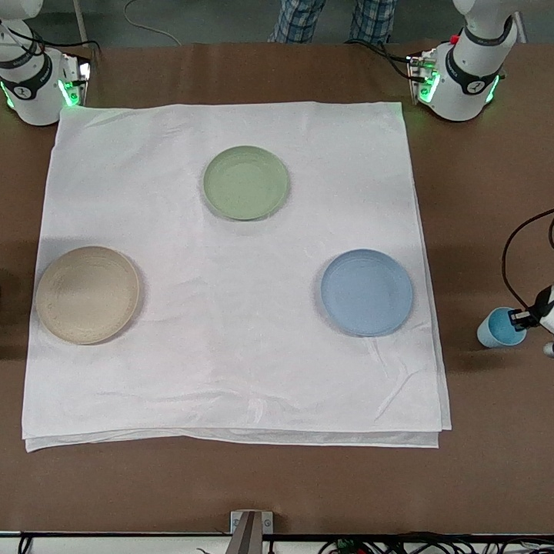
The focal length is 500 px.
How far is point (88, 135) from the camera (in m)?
1.275
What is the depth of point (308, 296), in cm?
111.3
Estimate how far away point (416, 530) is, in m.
0.944
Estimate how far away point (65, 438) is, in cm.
100.3
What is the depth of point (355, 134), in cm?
126.4
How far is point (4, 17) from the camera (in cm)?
98.2
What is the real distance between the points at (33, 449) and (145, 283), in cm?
41.2
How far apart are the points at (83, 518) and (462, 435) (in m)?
0.776
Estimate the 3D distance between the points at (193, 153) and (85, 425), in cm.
67.8
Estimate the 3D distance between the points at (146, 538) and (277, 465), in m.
0.290
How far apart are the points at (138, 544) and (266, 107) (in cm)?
104.5
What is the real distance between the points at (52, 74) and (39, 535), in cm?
103.0
